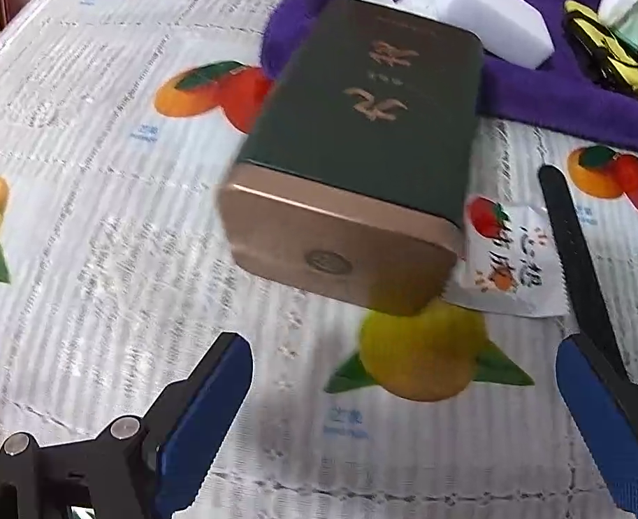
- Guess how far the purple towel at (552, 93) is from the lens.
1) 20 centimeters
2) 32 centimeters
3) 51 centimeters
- 1)
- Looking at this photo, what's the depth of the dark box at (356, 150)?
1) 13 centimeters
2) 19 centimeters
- 1)
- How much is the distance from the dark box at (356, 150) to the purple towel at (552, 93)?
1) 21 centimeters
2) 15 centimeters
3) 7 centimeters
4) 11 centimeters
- 2)
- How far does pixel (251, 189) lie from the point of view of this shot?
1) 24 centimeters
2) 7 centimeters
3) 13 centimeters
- 3)
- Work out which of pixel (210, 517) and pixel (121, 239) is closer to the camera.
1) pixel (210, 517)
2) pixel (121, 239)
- 1)
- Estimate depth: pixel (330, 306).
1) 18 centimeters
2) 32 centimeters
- 1)
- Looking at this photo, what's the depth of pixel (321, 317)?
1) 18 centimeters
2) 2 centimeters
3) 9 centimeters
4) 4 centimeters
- 1)
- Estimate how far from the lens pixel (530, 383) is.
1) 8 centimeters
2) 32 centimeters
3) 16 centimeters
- 3)
